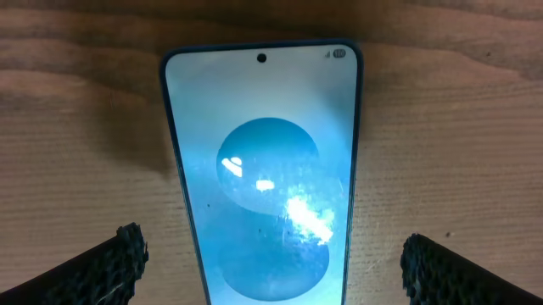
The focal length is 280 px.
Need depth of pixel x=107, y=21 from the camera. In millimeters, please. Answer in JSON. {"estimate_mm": 100}
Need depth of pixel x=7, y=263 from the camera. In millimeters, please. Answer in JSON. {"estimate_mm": 136}
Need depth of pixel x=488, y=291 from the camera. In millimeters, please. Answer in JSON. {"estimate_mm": 61}
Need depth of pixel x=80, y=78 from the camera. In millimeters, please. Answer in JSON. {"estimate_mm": 106}
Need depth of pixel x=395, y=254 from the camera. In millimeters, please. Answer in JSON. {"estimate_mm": 154}
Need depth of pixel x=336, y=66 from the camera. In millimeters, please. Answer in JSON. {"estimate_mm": 103}
